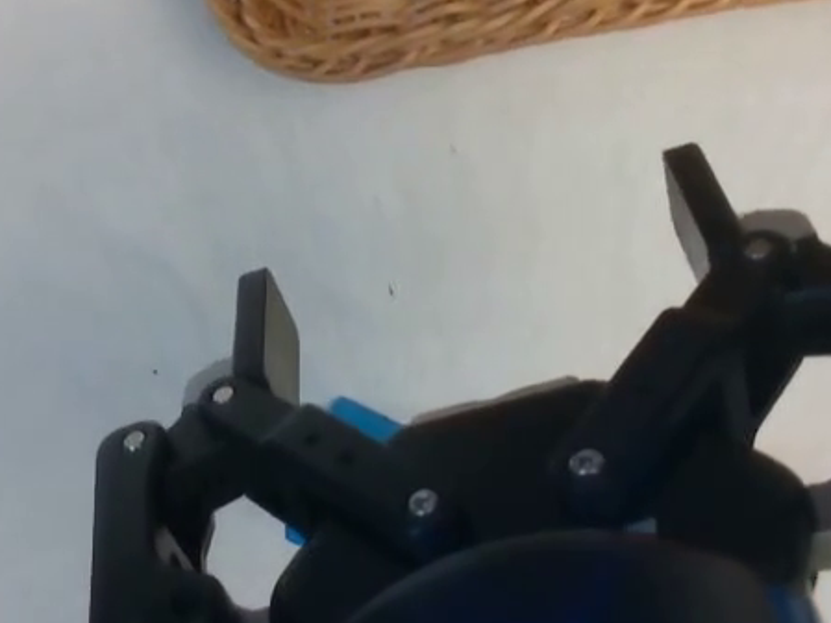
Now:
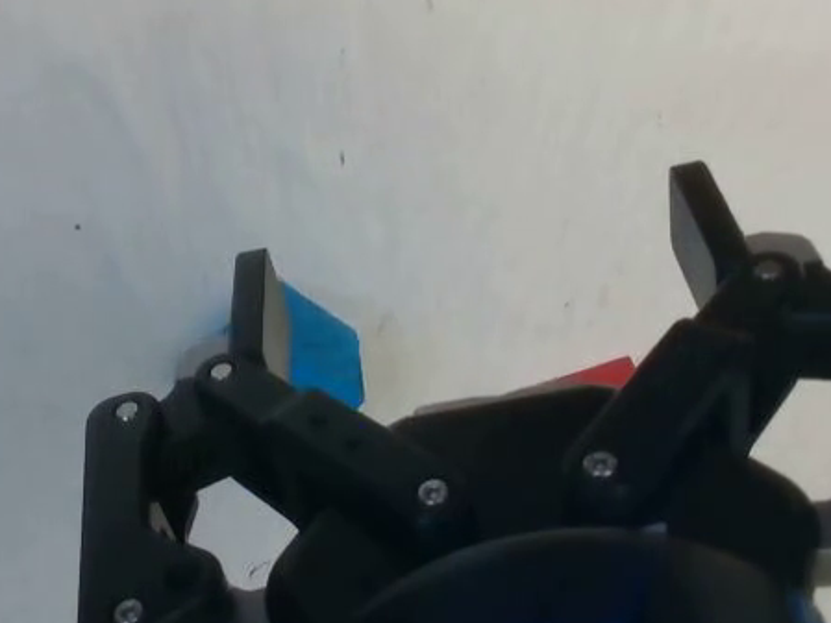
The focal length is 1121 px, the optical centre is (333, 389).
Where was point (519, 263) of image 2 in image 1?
[578, 364]
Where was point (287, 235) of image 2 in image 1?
[348, 361]
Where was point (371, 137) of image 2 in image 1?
[414, 271]
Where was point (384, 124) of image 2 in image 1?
[424, 259]
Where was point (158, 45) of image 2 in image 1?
[202, 217]
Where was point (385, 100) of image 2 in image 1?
[423, 238]
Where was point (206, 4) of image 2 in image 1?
[241, 178]
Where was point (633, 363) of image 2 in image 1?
hidden
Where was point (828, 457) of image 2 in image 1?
out of view
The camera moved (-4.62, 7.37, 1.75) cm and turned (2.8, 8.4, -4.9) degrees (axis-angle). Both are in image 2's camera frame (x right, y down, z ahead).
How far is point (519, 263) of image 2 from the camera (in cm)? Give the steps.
Same point in image 1: (578, 364)
Lens distortion: small
With the camera's turn undone = (578, 364) rotated by (-2.8, -8.4, 4.9) degrees = (409, 432)
Shift in y = 432 − 263 = 169 px
Pixels from centre = 432 − 389 = 43 px
Depth = (focal length × move down − pixels from centre × move ahead) / shift = (1121 × 7.37 − 43 × 1.75) / 169 = (8261.77 − 75.25) / 169 = 8186.52 / 169 = 48.4 cm
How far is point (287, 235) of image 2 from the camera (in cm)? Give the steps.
Same point in image 1: (348, 361)
Lens distortion: small
With the camera's turn undone = (348, 361) rotated by (-2.8, -8.4, 4.9) degrees = (183, 410)
Shift in y = 410 − 235 = 175 px
Pixels from centre = 410 − 389 = 21 px
Depth = (focal length × move down − pixels from centre × move ahead) / shift = (1121 × 7.37 − 21 × 1.75) / 175 = (8261.77 − 36.75) / 175 = 8225.02 / 175 = 47.0 cm
